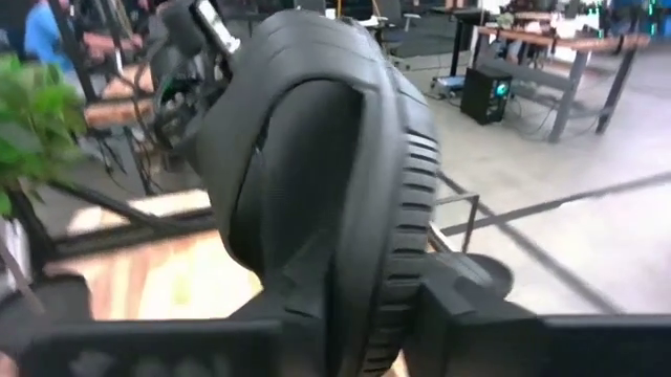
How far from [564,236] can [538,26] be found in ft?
7.028

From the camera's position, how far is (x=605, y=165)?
2.627 meters

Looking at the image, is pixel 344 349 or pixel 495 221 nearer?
pixel 344 349

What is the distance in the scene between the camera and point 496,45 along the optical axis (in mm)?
3609

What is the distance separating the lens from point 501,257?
6.071ft

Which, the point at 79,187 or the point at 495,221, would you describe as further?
the point at 495,221

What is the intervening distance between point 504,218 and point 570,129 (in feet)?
5.829

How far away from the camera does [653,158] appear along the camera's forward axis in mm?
2686

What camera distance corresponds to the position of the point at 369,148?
0.080m

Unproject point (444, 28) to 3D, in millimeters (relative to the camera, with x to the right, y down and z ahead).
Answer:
(1549, -2199, 4744)

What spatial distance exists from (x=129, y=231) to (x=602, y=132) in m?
3.843

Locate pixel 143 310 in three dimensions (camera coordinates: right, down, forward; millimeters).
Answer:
(-317, 208, 565)

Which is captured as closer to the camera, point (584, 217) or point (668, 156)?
point (584, 217)

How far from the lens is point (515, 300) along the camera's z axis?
1.604m

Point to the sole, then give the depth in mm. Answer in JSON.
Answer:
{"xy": [404, 283], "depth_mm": 75}

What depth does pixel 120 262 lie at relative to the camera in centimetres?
66.7

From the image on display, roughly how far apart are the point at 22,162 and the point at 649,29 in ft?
13.041

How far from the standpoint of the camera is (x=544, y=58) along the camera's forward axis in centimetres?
319.3
